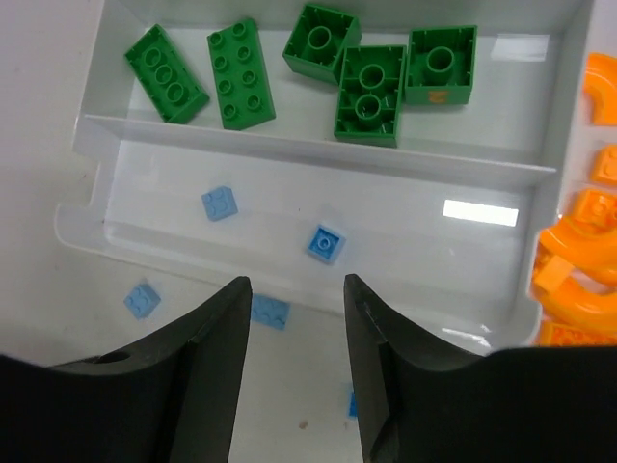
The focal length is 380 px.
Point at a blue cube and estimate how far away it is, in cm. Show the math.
Position in the image: (326, 243)
Edges: (312, 238), (339, 252)
Apparent span = sqrt((339 - 312)^2 + (252 - 238)^2) = 30 px
Physical span ≈ 1.7 cm
Depth = focal length * physical span / apparent span = 380 * 1.7 / 30 = 21.5 cm
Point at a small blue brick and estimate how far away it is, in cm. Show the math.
Position in the image: (219, 203)
Edges: (205, 208), (234, 198)
Apparent span = sqrt((234 - 205)^2 + (208 - 198)^2) = 31 px
Physical span ≈ 1.8 cm
Depth = focal length * physical span / apparent span = 380 * 1.8 / 31 = 22.1 cm
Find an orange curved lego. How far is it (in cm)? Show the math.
Position in the image: (601, 72)
Edges: (600, 54), (600, 124)
Apparent span = 124 - 54 = 70 px
Physical span ≈ 3.3 cm
Depth = focal length * physical span / apparent span = 380 * 3.3 / 70 = 17.9 cm
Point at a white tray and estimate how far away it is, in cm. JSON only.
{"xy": [455, 274], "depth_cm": 19.4}
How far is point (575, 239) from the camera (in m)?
0.170
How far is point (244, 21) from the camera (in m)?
0.228
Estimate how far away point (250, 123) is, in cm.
22.8
